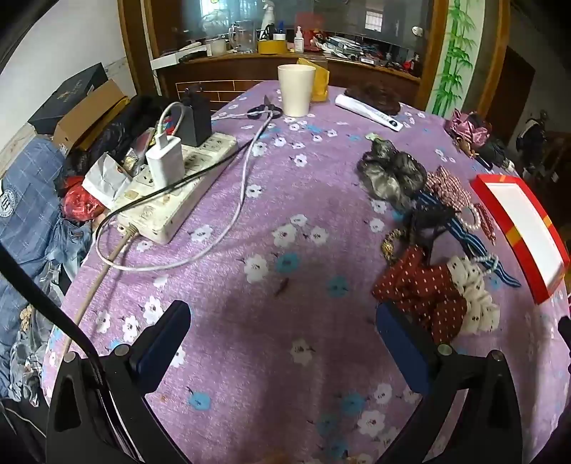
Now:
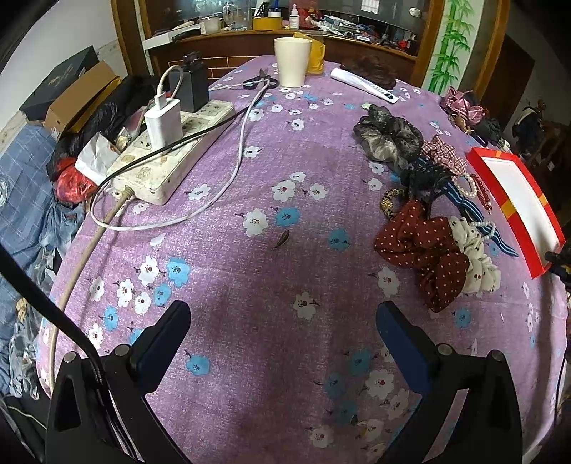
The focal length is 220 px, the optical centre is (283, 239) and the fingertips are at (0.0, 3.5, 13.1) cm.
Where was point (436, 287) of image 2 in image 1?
[432, 333]
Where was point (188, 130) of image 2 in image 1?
[191, 168]
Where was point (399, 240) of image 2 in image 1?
[397, 288]
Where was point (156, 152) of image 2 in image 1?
[158, 191]
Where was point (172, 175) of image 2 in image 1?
[174, 216]
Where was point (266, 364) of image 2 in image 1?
[262, 404]
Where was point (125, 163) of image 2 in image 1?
[129, 200]
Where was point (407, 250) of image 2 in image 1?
[404, 298]
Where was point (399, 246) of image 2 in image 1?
[396, 294]
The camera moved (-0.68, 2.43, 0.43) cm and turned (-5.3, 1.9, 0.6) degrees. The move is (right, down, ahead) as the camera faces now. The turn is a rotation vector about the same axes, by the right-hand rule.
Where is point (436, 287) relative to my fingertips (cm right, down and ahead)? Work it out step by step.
In image 1: (432, 333)
Lens distortion: too large to triangulate
Depth by eye ~ 14.8 cm
Right of the camera ~ 12.8 cm
Down from the camera ~ 4.0 cm
Offset = (right, down, depth) - fingertips = (12.8, 4.0, 14.8) - (0.0, 3.5, 13.1) = (12.8, 0.5, 1.7) cm
Between the fingers? no
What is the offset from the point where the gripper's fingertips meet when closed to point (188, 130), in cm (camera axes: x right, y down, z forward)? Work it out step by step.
In image 1: (191, 168)
Lens distortion: too large to triangulate
Depth by eye ~ 23.2 cm
Right of the camera ~ -11.9 cm
Down from the camera ~ -13.5 cm
Offset = (right, down, depth) - fingertips = (-11.9, -13.5, 23.2) - (0.0, 3.5, 13.1) = (-11.9, -17.0, 10.1) cm
Between the fingers? no
